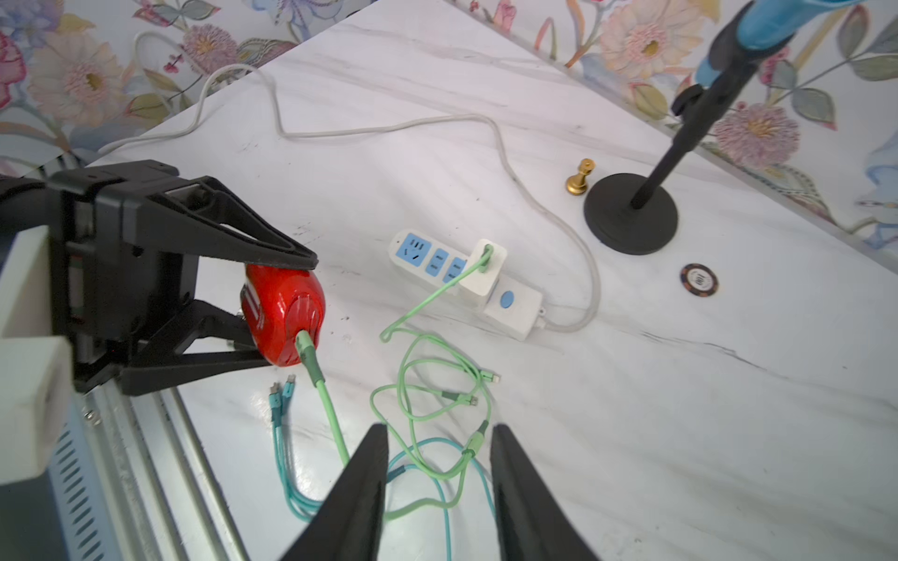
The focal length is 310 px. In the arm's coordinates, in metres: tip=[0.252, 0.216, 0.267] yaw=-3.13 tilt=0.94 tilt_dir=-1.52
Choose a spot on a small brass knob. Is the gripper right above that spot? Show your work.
Small brass knob: at (578, 185)
Going straight down, the gripper lands at: (450, 445)
Offset right in the picture ~ 0.175 m
Offset up in the picture ~ 0.293 m
Picture right, in the arm's axes = (cos(yaw), sin(yaw)) = (cos(-3.13), sin(-3.13)) = (-1.000, -0.012)
Picture up, in the arm's axes = (-sin(yaw), cos(yaw)) = (0.012, -1.000)
Move = offset right * picture right + offset up * picture up = 0.175 * (-1.000, -0.012) + 0.293 * (0.012, -1.000) = (-0.171, -0.295) m
New position = tip + move = (0.252, 0.216) + (-0.171, -0.295) = (0.081, -0.079) m
Length of the move = sqrt((-0.171)**2 + (-0.295)**2) = 0.341 m
Lined up (within 0.02 m)? 0.341 >= 0.02, so no
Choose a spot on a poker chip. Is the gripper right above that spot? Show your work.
Poker chip: at (697, 277)
Going straight down, the gripper lands at: (450, 445)
Offset right in the picture ~ 0.298 m
Offset up in the picture ~ 0.170 m
Picture right, in the arm's axes = (cos(yaw), sin(yaw)) = (cos(-3.13), sin(-3.13)) = (-1.000, -0.012)
Picture up, in the arm's axes = (-sin(yaw), cos(yaw)) = (0.012, -1.000)
Move = offset right * picture right + offset up * picture up = 0.298 * (-1.000, -0.012) + 0.170 * (0.012, -1.000) = (-0.296, -0.174) m
New position = tip + move = (0.252, 0.216) + (-0.296, -0.174) = (-0.044, 0.042) m
Length of the move = sqrt((-0.296)**2 + (-0.174)**2) = 0.343 m
Lined up (within 0.02 m)? 0.343 >= 0.02, so no
